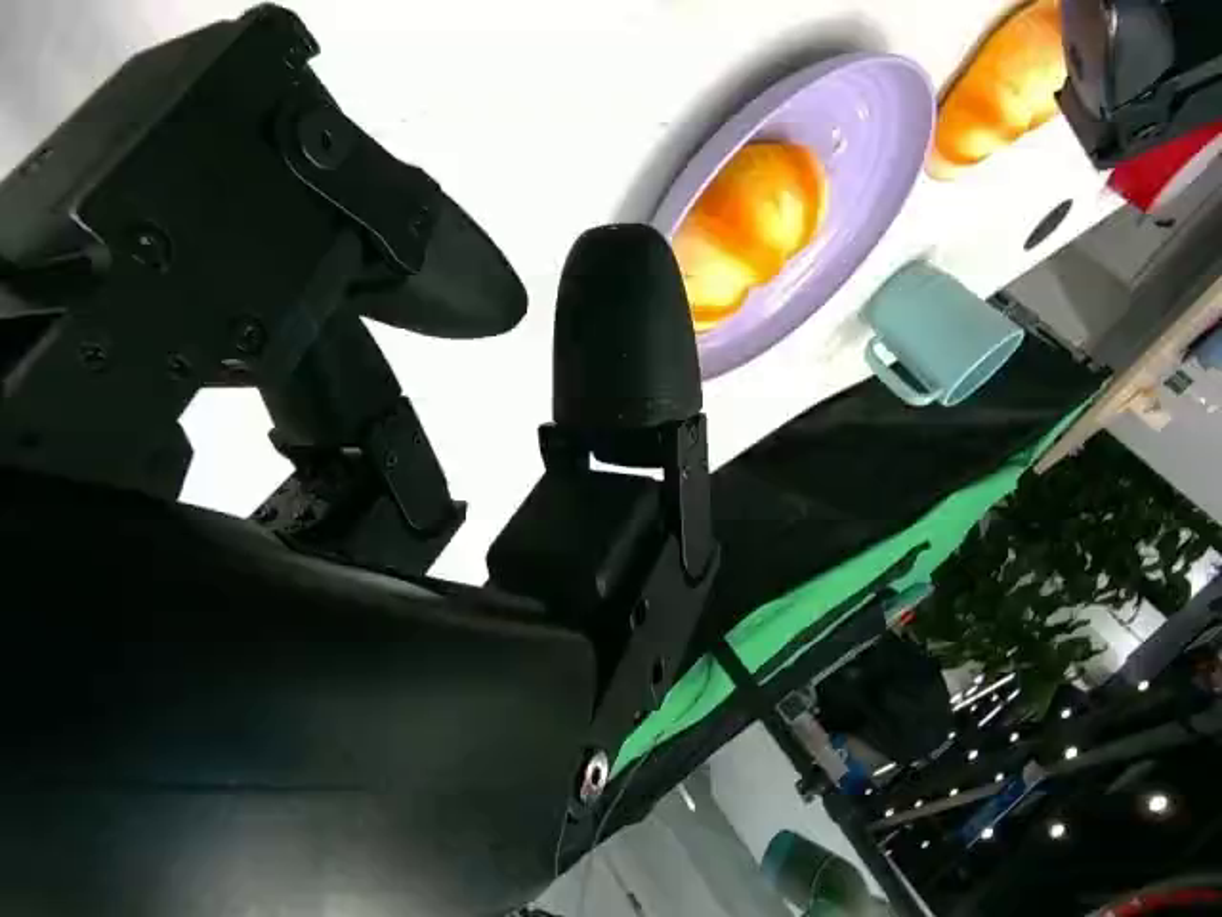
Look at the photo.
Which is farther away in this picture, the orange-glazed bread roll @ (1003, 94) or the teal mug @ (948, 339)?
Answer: the teal mug
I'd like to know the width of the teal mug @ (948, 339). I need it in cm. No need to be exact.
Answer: approx. 12cm
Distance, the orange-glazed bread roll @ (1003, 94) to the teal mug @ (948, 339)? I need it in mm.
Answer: approx. 188mm
